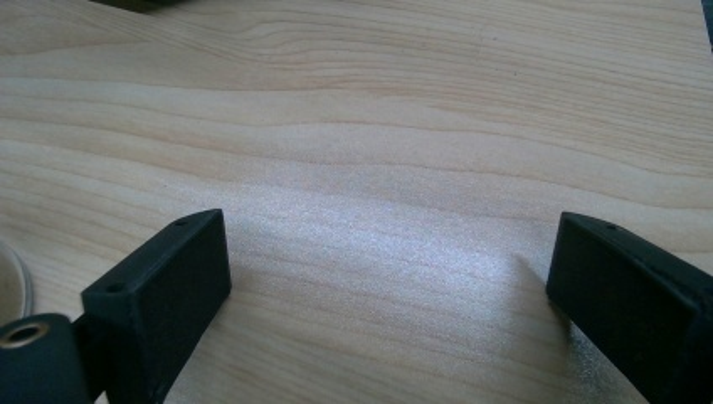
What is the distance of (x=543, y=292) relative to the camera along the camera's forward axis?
0.065 meters

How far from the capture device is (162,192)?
0.074 metres

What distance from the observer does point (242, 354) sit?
0.192 feet

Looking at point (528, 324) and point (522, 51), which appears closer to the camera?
point (528, 324)

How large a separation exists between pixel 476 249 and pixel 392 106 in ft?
0.125

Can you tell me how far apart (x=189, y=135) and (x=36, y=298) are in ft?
0.134

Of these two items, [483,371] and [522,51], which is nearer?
[483,371]

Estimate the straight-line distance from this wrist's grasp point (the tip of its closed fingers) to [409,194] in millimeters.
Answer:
39

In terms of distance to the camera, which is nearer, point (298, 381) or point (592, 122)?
point (298, 381)

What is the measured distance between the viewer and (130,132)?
8.1 cm

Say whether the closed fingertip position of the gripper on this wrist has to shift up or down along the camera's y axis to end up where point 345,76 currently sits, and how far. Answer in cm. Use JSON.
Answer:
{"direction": "up", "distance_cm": 3.7}

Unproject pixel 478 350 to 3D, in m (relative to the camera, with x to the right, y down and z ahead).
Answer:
(0.020, 0.025, 0.060)

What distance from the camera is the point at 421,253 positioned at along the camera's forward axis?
0.068 metres

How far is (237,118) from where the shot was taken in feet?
0.273

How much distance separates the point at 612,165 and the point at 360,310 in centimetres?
6.2

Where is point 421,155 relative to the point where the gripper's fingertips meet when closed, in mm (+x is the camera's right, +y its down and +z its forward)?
(5, -16, -34)

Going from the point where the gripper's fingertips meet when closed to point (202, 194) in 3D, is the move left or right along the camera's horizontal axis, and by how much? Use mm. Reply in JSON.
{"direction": "left", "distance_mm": 40}

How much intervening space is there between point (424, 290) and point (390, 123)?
0.038 meters

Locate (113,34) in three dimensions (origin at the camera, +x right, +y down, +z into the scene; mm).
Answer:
(-64, -44, 96)

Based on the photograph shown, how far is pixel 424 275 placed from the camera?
0.218ft

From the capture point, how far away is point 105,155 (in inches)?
3.08

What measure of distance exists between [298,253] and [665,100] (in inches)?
3.65

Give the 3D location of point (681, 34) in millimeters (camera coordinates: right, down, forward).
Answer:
(87, -45, 98)

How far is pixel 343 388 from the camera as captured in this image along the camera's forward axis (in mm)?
58

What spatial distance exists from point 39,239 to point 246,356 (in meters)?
0.047
